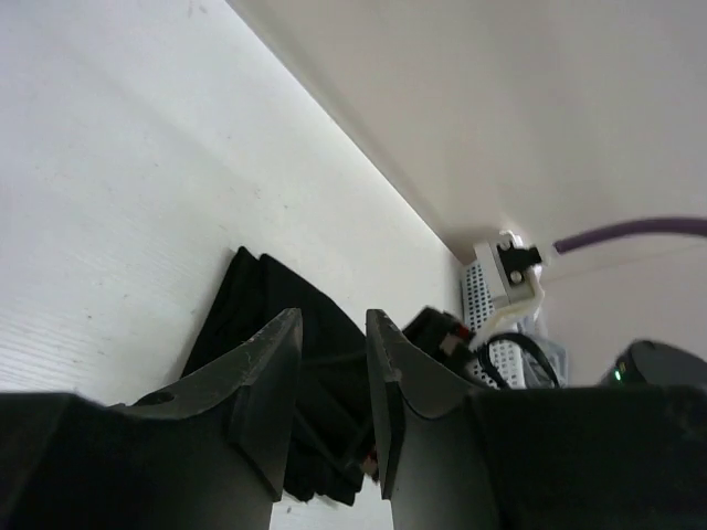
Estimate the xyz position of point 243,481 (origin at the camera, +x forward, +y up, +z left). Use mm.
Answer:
(78, -38, 19)

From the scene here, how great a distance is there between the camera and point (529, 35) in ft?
1.71

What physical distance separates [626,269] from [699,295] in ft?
0.42

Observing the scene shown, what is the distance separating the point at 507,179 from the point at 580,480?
76.3 cm

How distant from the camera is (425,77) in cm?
58.0

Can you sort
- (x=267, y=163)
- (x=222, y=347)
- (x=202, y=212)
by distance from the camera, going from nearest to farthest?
(x=222, y=347) → (x=202, y=212) → (x=267, y=163)

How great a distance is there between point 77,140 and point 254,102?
0.22 metres

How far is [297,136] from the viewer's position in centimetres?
52.8

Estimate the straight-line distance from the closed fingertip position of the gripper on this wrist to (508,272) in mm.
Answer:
128

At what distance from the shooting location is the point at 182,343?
0.33 meters

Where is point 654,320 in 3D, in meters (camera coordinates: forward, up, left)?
(0.815, -0.095, -0.591)

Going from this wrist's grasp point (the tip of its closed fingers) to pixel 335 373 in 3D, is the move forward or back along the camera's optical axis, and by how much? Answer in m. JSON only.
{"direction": "forward", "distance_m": 0.110}

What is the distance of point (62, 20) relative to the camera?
316 millimetres

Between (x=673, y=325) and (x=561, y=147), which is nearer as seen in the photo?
(x=561, y=147)

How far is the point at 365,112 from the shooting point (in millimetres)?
637

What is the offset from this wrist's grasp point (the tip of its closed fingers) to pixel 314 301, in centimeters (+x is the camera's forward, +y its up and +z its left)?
(29.5, -1.5, 2.7)

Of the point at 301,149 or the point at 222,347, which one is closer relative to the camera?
the point at 222,347

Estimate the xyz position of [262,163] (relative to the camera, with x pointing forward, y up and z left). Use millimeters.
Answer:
(459, 114, 89)

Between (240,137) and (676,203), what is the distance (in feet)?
2.43

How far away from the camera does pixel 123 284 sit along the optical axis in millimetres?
300

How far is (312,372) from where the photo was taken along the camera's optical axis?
26.6 centimetres

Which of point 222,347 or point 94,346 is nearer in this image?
point 94,346

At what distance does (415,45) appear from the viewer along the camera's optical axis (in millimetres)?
545

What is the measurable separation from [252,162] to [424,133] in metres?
0.32

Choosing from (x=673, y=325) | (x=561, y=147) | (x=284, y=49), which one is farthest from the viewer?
(x=673, y=325)

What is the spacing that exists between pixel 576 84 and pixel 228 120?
1.503ft

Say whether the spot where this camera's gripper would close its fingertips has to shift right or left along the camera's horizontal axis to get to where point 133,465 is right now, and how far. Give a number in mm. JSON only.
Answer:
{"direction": "left", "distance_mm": 18}
